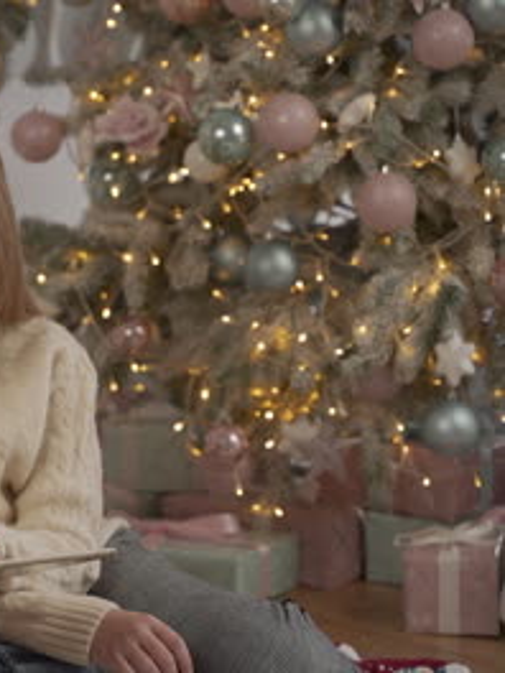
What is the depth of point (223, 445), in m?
4.747
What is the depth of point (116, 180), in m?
4.997
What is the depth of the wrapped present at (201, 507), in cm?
513.2
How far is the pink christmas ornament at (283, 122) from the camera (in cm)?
449.4
